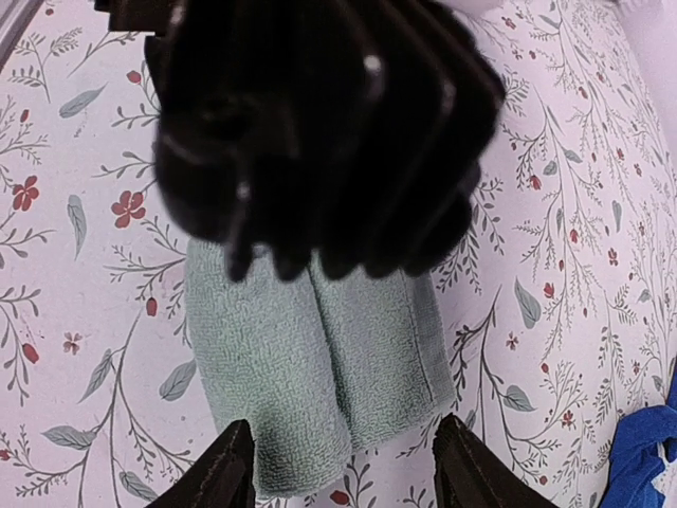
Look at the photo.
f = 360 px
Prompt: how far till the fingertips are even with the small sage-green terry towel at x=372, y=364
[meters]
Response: 0.054 m

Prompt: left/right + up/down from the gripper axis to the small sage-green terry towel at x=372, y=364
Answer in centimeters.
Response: Right by 1.3 cm, then down by 2.2 cm

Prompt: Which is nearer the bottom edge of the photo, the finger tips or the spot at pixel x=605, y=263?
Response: The finger tips

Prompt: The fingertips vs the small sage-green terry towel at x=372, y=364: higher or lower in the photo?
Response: Lower

